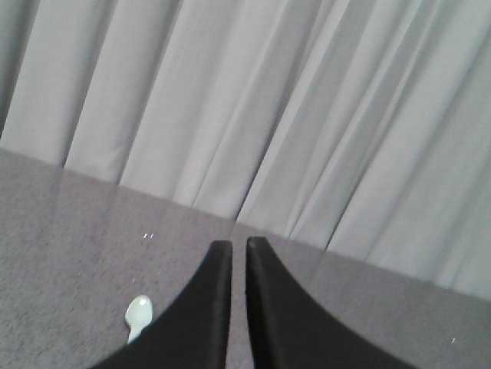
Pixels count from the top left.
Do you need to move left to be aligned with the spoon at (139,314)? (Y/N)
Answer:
Y
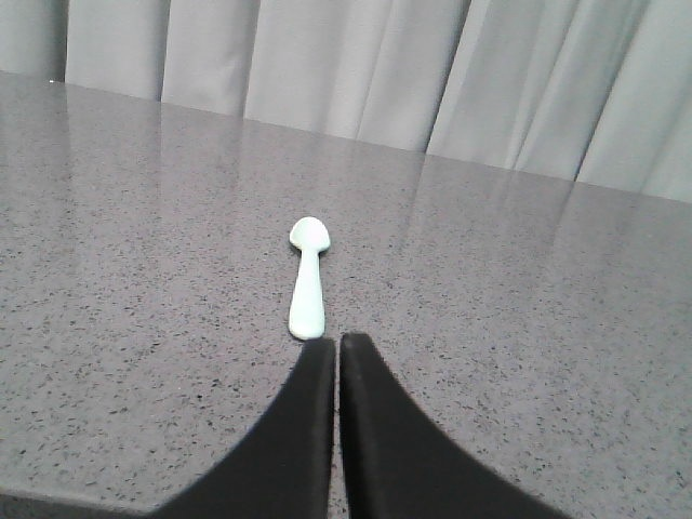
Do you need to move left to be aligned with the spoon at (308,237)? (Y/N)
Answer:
Y
